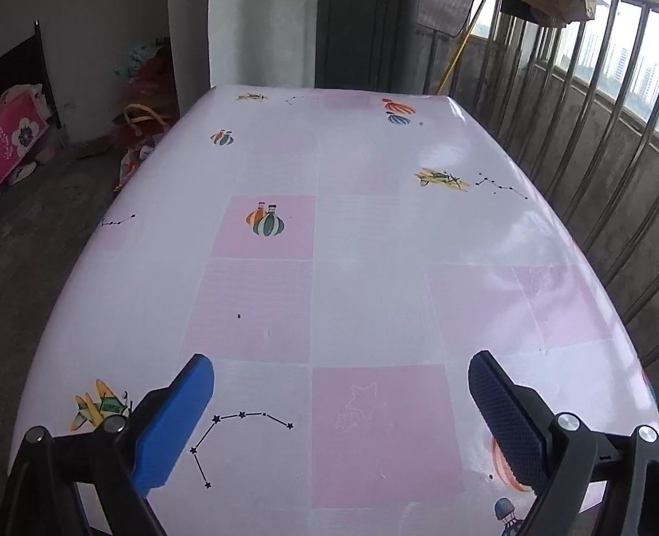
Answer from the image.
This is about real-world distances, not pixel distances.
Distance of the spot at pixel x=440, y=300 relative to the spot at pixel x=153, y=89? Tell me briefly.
139.3 centimeters or so.
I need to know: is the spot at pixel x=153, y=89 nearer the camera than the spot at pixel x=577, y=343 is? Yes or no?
no
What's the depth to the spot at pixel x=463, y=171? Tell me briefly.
41.4 centimeters.
